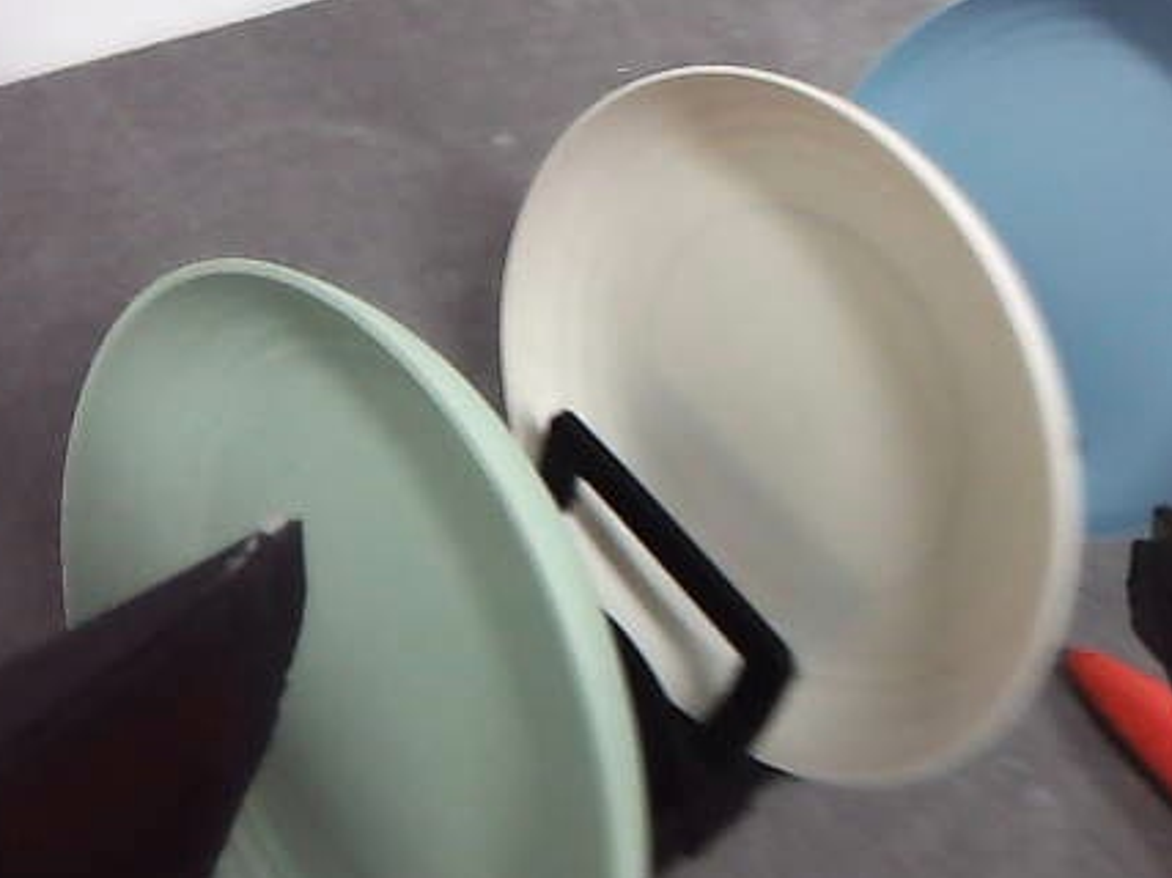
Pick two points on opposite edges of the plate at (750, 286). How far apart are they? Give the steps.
Actual size ≈ 19.7 cm
Edge pixels: (590, 113), (1028, 701)
Size in the image = √((1028 - 590)² + (701 - 113)²) = 733 px
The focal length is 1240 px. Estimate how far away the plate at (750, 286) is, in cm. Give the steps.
Depth = focal length × actual size / size in the image = 1240 × 19.7 / 733 = 33.3 cm
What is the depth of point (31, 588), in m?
0.396
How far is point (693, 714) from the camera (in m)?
0.376
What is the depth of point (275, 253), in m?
0.514
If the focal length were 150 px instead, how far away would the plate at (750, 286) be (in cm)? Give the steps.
Depth = focal length × actual size / size in the image = 150 × 19.7 / 733 = 4.0 cm
